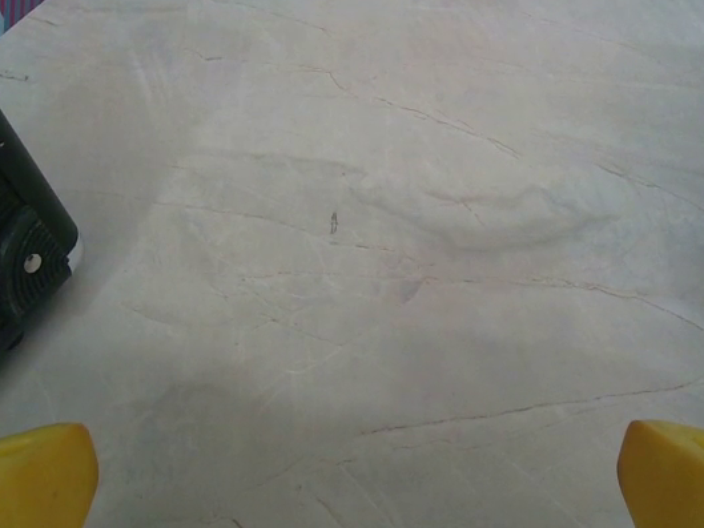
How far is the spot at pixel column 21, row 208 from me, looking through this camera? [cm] 15.4 cm.
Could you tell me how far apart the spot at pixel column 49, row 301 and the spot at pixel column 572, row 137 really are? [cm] 21.9 cm.
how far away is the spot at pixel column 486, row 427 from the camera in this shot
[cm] 15.0 cm.
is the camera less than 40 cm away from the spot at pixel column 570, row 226 Yes.
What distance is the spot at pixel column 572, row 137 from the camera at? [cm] 22.7 cm.
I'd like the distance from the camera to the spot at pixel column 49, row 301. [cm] 18.1 cm.
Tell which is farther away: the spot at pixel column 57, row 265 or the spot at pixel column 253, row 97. The spot at pixel column 253, row 97.
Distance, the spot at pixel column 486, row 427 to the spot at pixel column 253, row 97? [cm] 18.5 cm.
